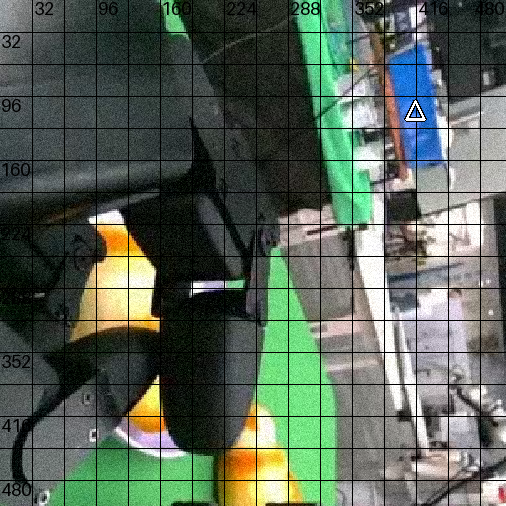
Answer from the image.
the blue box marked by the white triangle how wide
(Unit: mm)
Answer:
roughly 80 millimetres
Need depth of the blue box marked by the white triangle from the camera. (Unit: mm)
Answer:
roughly 1074 millimetres
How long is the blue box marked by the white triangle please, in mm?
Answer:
roughly 242 millimetres
